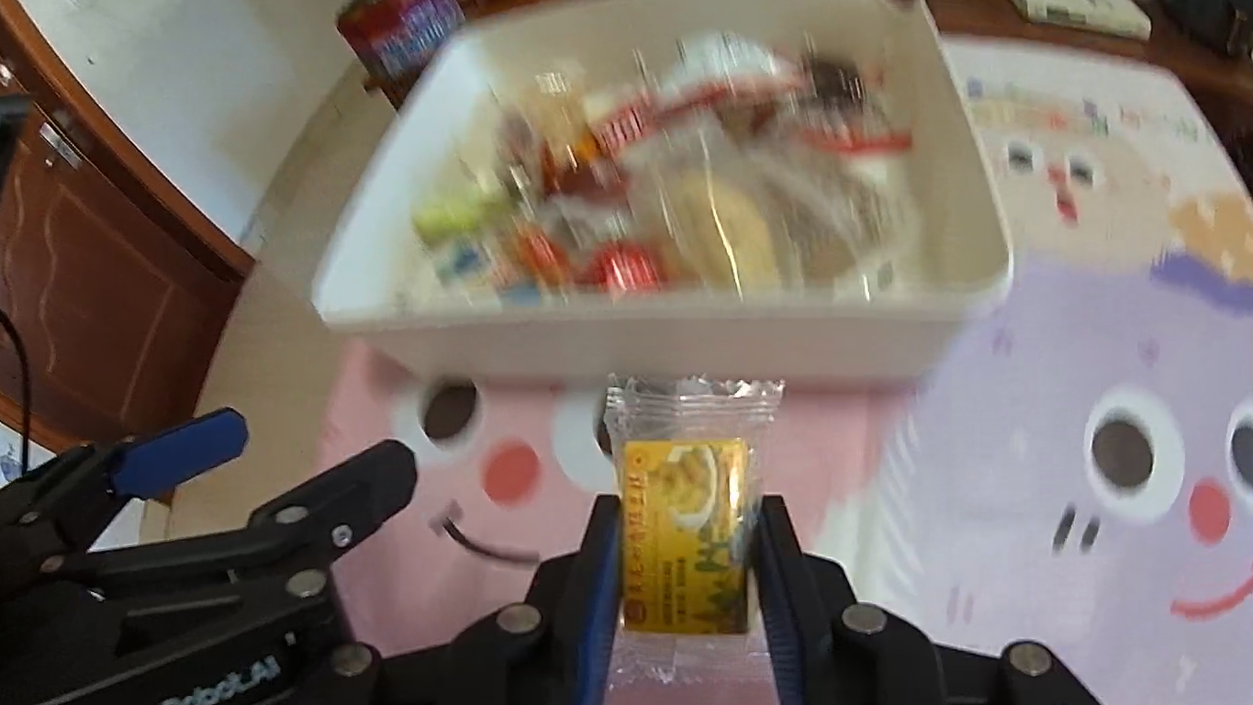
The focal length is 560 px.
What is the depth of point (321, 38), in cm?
162.8
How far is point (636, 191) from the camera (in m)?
0.268
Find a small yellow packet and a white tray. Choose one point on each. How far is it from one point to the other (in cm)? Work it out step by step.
Small yellow packet: at (683, 573), depth ≈ 10.4 cm
White tray: at (958, 266), depth ≈ 22.2 cm
Difference in the image plane ≈ 14.5 cm
Depth difference = 22.2 − 10.4 = 11.8 cm
Total distance = √(difference in the image plane² + depth difference²) = √(14.5² + 11.8²) = 18.7 cm
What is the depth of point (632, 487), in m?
0.109
